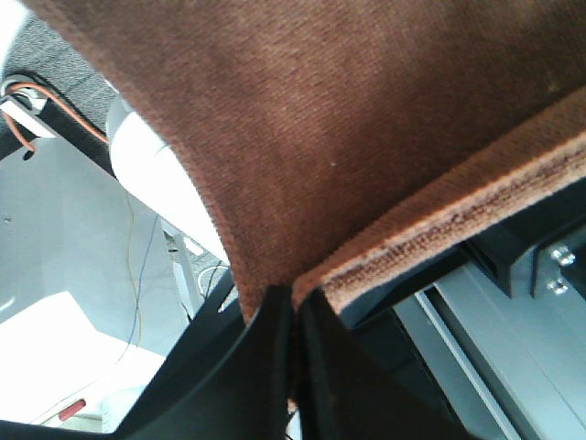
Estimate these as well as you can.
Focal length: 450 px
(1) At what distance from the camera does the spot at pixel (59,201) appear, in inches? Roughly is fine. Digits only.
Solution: 29
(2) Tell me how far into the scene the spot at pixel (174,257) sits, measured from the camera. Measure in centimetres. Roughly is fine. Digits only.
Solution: 114
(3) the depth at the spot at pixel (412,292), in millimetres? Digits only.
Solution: 317
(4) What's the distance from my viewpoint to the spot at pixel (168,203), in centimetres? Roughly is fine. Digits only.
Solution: 41
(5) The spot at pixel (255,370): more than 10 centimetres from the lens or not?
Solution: nope
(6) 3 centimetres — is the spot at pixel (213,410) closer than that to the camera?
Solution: nope
